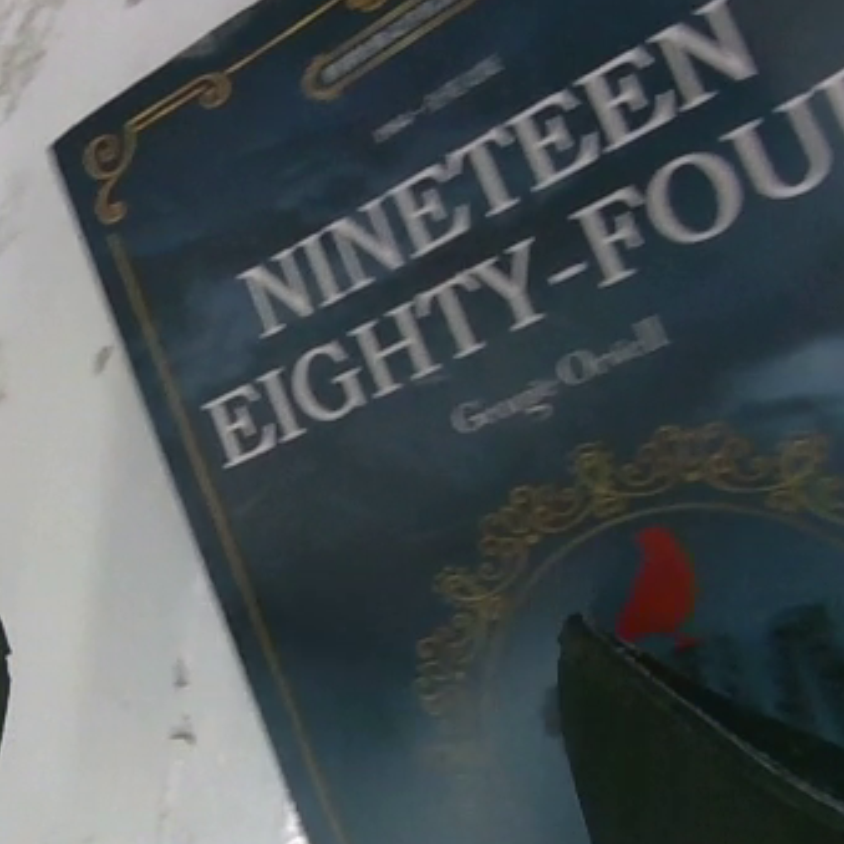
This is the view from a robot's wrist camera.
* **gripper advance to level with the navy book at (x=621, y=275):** 1.9 inches
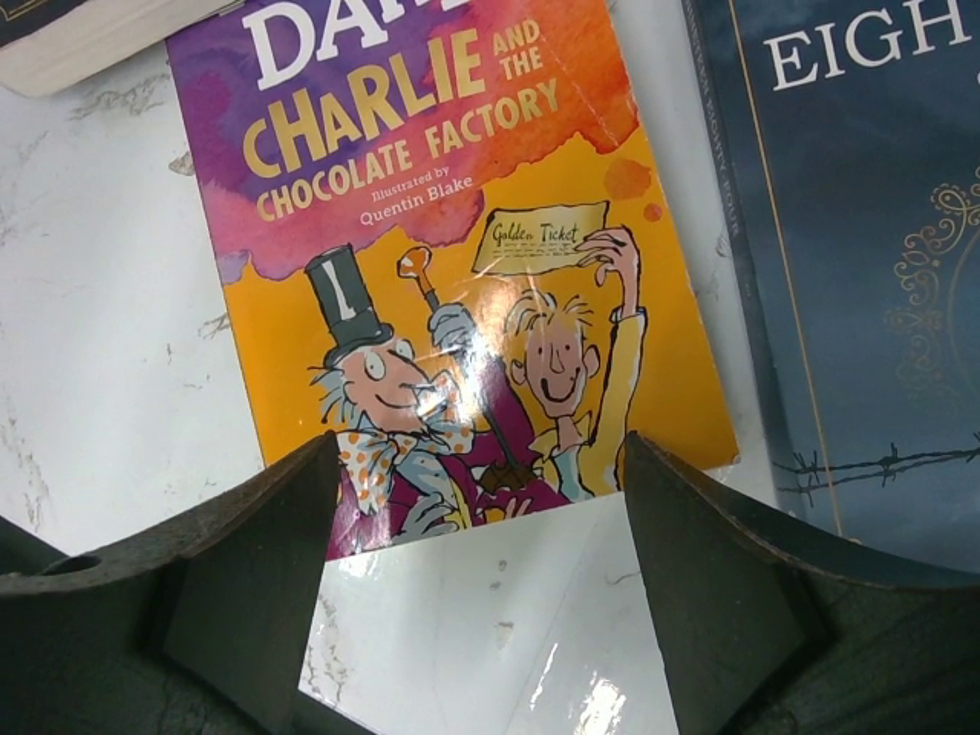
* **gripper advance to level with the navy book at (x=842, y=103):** 2.4 inches
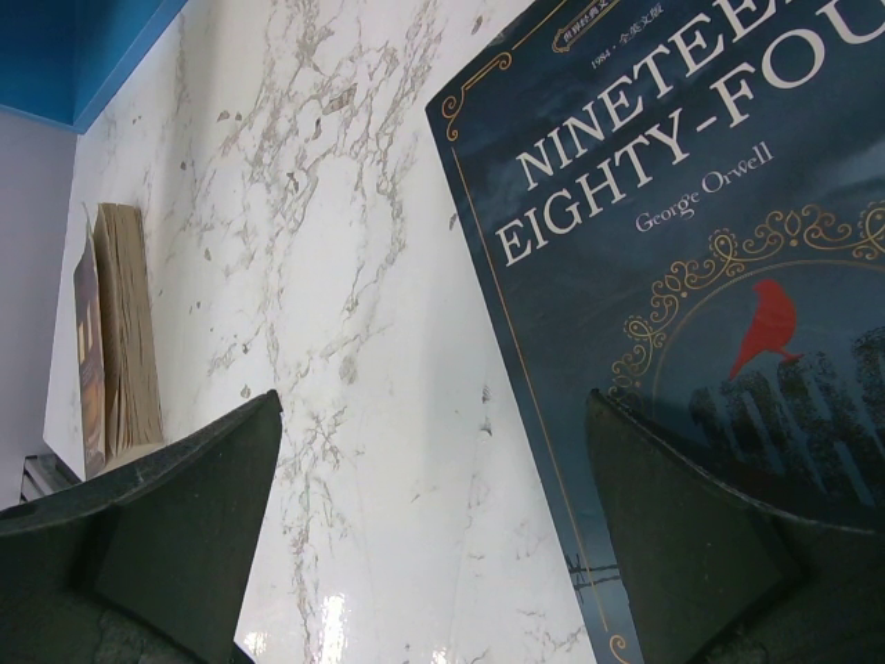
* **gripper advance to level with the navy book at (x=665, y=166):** 1.8 inches
